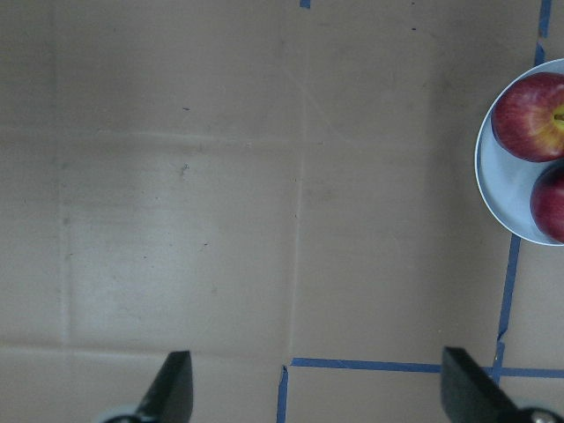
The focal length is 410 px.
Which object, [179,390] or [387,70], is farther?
[387,70]

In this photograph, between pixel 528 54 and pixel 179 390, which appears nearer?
pixel 179 390

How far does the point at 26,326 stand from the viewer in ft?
1.467

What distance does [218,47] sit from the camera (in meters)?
0.403

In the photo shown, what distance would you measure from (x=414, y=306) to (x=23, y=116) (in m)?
0.454

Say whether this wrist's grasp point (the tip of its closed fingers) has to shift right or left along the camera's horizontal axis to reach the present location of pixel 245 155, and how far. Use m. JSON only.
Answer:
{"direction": "left", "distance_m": 0.051}

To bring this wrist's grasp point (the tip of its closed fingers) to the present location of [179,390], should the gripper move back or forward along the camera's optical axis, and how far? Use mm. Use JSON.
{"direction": "back", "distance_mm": 31}

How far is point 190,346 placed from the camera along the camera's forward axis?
0.451 m

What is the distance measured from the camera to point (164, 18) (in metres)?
0.400

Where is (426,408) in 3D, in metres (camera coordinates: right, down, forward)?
(0.162, 0.221, 0.461)

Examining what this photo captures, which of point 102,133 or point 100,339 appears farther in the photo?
point 100,339

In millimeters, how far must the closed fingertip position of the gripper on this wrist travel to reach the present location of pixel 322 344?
304

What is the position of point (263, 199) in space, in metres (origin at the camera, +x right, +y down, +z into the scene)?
(-0.021, -0.014, 0.426)

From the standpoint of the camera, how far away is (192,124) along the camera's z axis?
16.34 inches

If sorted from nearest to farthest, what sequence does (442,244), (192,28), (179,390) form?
(179,390)
(192,28)
(442,244)

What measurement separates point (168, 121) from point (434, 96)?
26.8 cm

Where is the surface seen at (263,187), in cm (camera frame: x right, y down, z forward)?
(-2.0, -2.7, 42.4)

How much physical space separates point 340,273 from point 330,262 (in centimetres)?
1.7

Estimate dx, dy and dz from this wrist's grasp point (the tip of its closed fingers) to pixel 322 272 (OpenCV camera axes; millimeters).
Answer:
(30, 6, 277)

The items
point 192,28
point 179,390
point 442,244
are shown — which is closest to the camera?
point 179,390

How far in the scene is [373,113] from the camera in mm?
411

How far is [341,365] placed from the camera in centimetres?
45.4

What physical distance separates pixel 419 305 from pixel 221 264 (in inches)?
8.55

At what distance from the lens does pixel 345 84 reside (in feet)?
1.337

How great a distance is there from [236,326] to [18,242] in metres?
0.250

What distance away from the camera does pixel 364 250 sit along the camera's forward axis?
1.422 ft
